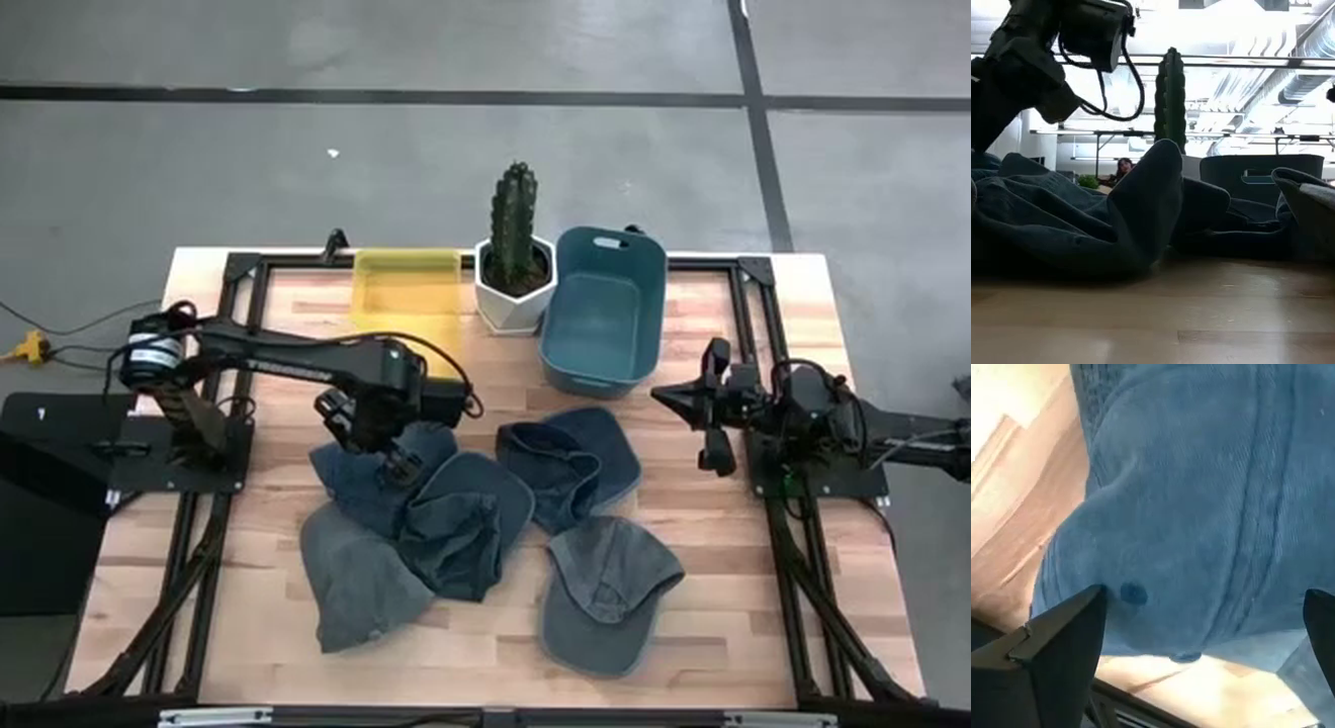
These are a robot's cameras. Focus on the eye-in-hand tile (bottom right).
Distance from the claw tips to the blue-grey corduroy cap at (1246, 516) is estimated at 32 mm.
